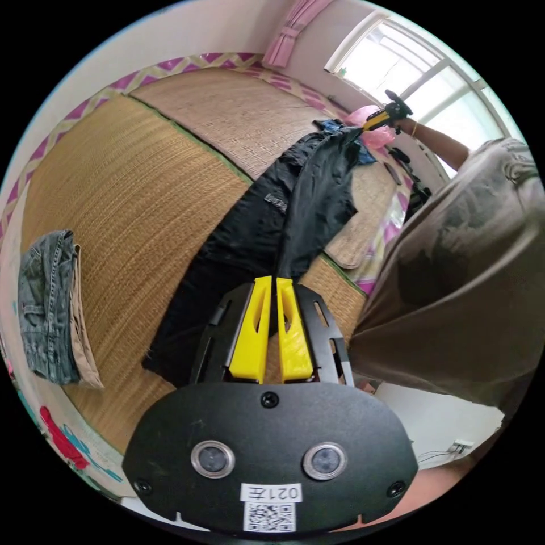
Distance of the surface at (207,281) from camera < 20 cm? No.
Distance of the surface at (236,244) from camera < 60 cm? Yes.
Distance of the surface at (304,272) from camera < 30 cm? No.
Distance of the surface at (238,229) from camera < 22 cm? No.
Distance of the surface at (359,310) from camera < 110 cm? Yes.
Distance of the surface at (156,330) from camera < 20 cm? No.
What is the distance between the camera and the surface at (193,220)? 38.9 cm.
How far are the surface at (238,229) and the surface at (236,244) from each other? 4.4 cm.
